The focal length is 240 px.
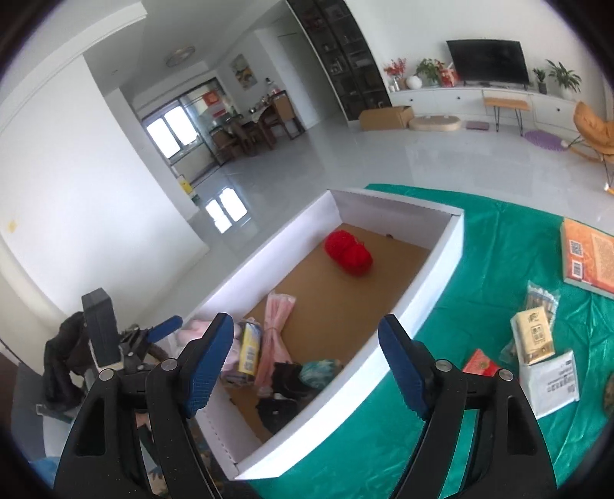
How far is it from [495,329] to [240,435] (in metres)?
0.396

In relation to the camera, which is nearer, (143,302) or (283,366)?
(283,366)

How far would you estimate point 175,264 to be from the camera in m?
1.891

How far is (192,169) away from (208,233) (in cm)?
311.2

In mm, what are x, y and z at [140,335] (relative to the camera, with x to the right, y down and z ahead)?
(-206, 103, 234)

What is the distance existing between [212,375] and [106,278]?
2131 millimetres

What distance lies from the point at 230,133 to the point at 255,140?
85.4 centimetres

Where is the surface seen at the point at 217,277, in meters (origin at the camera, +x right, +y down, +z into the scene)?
(-0.661, 0.181, 1.729)

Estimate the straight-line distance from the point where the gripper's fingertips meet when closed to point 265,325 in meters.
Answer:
0.300

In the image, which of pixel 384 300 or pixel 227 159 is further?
pixel 227 159

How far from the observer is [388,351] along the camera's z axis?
9.7 cm

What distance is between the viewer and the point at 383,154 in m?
2.028

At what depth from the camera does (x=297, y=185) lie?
228.1 centimetres

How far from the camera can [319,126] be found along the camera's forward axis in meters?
3.731

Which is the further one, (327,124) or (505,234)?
(327,124)

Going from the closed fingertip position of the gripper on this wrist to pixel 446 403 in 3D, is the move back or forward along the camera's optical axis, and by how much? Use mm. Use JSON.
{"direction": "back", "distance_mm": 75}

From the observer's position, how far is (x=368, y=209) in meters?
0.456

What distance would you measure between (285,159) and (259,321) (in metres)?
2.995

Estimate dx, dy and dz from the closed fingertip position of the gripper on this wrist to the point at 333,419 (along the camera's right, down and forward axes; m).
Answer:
(0.035, 0.166, 0.107)

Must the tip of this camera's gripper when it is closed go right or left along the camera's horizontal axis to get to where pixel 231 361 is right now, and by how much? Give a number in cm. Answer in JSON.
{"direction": "left", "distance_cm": 11.8}

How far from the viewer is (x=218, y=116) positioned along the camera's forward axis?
4.619 m

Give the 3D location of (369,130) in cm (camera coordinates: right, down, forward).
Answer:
(81.5, -152.9, 259.4)

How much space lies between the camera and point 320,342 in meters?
0.364

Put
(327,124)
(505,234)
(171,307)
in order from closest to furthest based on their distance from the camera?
(505,234) < (171,307) < (327,124)

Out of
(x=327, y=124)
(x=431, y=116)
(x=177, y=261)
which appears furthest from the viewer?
(x=327, y=124)

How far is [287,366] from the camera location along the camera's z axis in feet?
1.053

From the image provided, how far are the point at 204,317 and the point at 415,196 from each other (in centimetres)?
53.6
